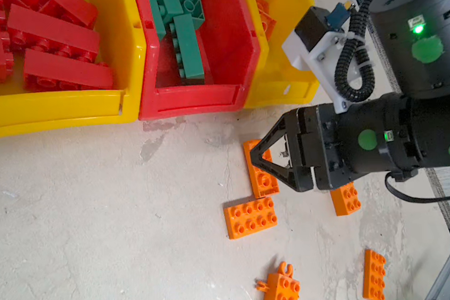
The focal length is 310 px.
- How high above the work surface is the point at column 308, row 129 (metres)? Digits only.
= 0.125
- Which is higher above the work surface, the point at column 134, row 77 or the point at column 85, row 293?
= point at column 134, row 77
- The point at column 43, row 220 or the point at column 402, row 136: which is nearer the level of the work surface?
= point at column 43, row 220
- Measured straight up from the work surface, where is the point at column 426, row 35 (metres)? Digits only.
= 0.228
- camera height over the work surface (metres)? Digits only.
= 0.289
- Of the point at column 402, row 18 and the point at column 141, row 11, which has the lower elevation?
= point at column 141, row 11
